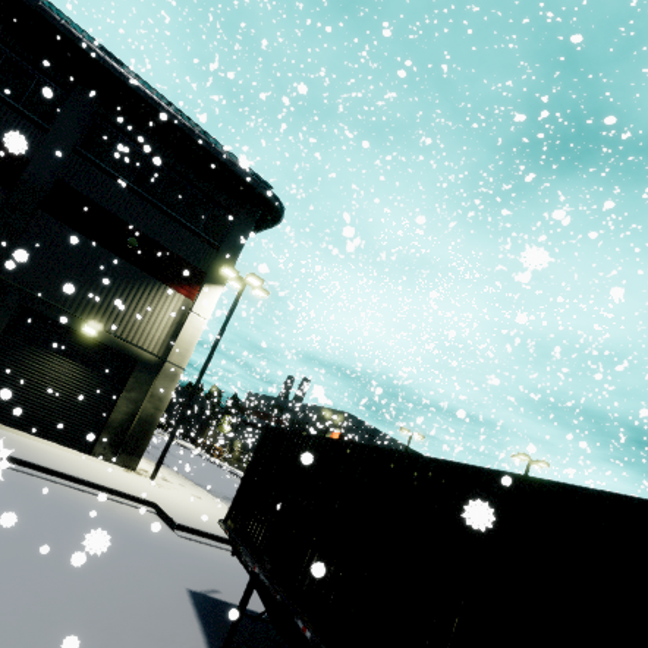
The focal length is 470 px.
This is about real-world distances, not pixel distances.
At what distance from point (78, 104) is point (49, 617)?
18.9m

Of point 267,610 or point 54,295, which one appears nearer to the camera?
point 267,610

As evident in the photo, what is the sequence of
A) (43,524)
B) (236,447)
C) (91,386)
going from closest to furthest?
(43,524)
(91,386)
(236,447)

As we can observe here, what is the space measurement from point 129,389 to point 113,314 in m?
3.24

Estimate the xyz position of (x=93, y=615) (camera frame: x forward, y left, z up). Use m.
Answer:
(6.05, 3.28, -4.12)

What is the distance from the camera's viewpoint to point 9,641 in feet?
15.3

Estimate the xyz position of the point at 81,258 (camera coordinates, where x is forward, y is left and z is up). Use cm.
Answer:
(1841, 984, 258)

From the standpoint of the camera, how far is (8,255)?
1669 cm

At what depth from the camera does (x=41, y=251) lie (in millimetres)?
17566

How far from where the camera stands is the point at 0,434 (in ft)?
47.2

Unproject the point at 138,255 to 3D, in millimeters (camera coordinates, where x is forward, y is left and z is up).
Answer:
(19820, 8034, 2859)

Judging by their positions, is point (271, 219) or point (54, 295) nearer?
point (54, 295)

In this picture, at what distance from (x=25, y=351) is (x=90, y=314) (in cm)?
277

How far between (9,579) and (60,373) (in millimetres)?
13700

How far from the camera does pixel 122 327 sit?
19.3m

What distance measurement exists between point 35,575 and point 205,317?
1553 centimetres

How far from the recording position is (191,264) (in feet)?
69.8

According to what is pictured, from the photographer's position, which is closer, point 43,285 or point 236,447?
point 43,285

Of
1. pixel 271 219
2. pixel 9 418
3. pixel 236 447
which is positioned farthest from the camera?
pixel 236 447

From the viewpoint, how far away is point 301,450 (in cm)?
765

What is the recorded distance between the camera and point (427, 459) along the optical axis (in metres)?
4.75

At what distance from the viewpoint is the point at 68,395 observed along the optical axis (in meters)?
18.2

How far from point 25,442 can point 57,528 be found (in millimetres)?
7802
